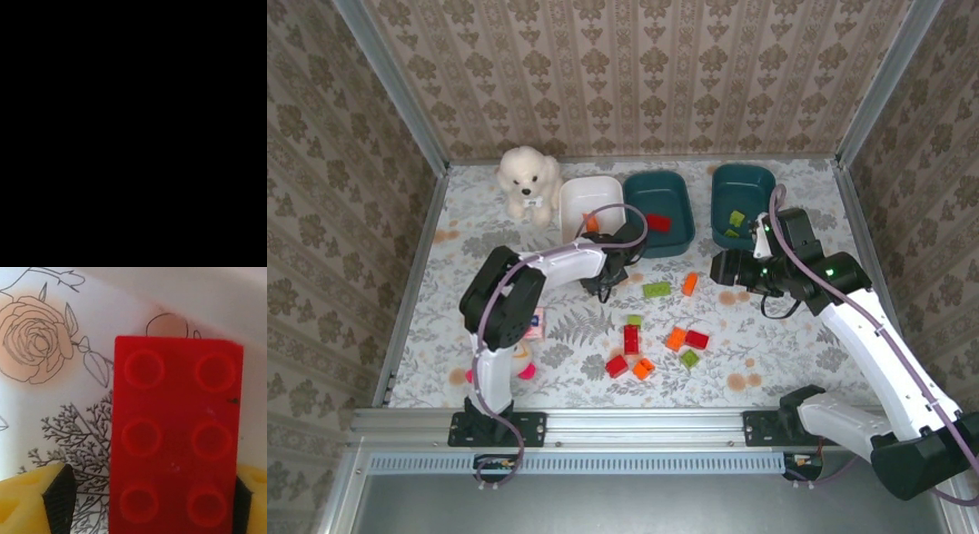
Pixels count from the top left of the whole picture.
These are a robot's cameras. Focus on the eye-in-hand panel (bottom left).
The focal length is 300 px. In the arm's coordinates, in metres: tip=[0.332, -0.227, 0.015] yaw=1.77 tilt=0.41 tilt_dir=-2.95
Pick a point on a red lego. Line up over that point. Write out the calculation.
Red lego: at (175, 414)
Going straight down, the gripper lands at: (146, 477)
Gap right in the image ≈ 0.007 m
Gap up in the image ≈ 0.024 m
Image right, in the arm's axes = (cos(yaw), sin(yaw)) = (cos(1.77), sin(1.77)) = (-0.198, 0.980)
Image up, in the arm's axes = (-sin(yaw), cos(yaw)) = (-0.980, -0.198)
Move = gap right × image right + gap up × image up = 0.007 × (-0.198, 0.980) + 0.024 × (-0.980, -0.198) = (-0.025, 0.002) m
Target = tip + move = (0.332, -0.227) + (-0.025, 0.002) = (0.307, -0.225) m
Distance to move = √((-0.025)² + 0.002²) = 0.025 m
Lined up to begin with (within 0.02 m)? 0.025 ≥ 0.02, so no
